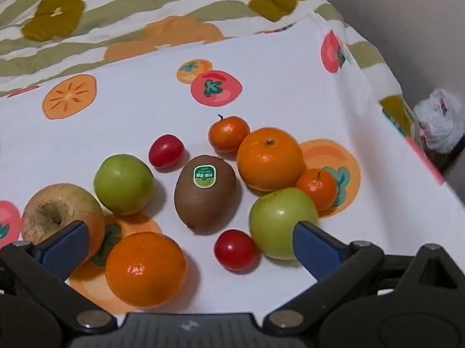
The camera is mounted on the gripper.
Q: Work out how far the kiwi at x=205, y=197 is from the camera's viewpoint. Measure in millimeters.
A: 257 millimeters
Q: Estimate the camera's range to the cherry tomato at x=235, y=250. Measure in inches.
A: 9.3 inches
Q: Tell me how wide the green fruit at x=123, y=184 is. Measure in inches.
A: 2.1 inches
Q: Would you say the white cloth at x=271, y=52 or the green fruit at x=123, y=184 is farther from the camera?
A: the white cloth
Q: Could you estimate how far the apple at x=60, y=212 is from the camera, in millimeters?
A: 241 millimeters
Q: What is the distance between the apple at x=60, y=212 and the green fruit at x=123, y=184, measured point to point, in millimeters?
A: 57 millimeters
